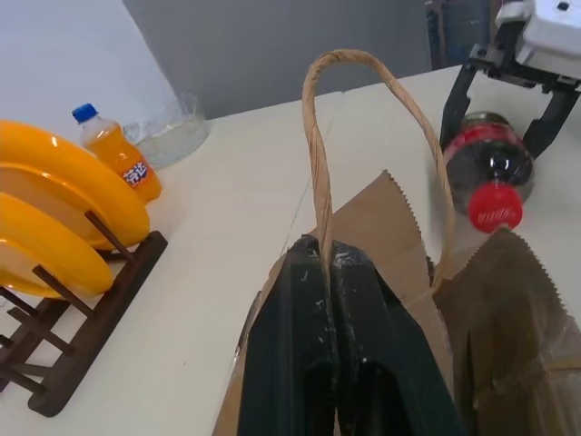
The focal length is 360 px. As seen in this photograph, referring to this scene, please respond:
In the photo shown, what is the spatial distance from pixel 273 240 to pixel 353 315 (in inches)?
12.41

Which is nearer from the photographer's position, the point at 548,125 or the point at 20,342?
the point at 548,125

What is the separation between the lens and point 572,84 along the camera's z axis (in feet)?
0.778

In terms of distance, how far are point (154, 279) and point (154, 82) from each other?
0.480 metres

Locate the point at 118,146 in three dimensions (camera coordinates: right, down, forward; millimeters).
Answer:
(-230, -101, 477)

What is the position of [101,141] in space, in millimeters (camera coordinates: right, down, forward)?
(-246, -106, 464)

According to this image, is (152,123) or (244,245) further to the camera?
(152,123)

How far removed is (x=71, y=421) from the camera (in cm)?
30.3

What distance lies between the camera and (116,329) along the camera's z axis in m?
0.363

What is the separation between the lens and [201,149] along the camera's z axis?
61.2 centimetres

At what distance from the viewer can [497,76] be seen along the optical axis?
0.853 ft

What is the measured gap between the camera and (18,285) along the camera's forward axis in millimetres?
361

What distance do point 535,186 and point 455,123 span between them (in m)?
0.087

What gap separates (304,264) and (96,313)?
0.354 m

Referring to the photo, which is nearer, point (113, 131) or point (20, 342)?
point (20, 342)

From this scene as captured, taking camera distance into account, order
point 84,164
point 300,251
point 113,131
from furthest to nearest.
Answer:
point 113,131
point 84,164
point 300,251

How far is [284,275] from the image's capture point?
0.239ft

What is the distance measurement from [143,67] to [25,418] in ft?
1.980

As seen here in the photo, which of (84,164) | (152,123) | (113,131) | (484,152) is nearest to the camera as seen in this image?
(484,152)

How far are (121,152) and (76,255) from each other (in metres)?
0.217

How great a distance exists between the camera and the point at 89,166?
331mm

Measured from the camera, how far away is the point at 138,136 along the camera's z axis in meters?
0.654

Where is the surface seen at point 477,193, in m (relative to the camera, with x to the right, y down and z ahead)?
(0.135, -0.020, 0.255)
